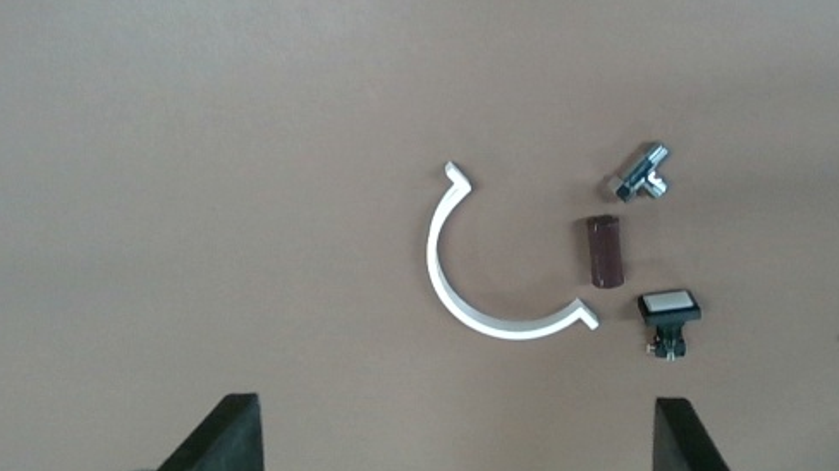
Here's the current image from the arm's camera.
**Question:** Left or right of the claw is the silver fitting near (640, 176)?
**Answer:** right

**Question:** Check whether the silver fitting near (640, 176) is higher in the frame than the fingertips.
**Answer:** yes

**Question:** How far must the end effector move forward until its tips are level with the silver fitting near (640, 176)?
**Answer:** 42.1 centimetres

